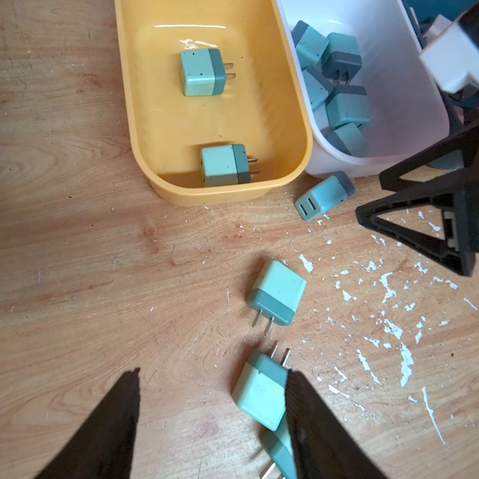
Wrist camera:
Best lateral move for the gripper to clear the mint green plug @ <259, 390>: left.
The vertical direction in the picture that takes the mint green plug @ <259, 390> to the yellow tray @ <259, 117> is up.
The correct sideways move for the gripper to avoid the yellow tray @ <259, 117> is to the left.
